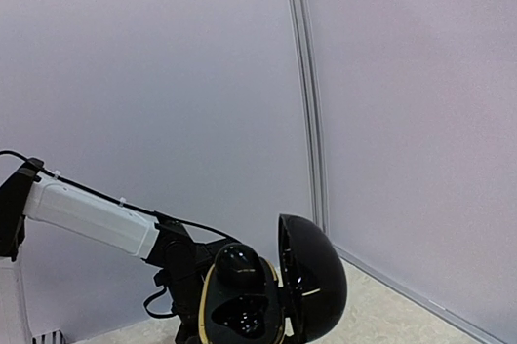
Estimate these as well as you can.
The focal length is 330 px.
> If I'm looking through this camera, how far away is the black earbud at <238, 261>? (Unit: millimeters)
99
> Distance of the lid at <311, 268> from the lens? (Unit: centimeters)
9.1
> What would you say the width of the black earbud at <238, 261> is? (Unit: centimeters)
1.4
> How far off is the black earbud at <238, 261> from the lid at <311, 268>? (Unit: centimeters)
2.2
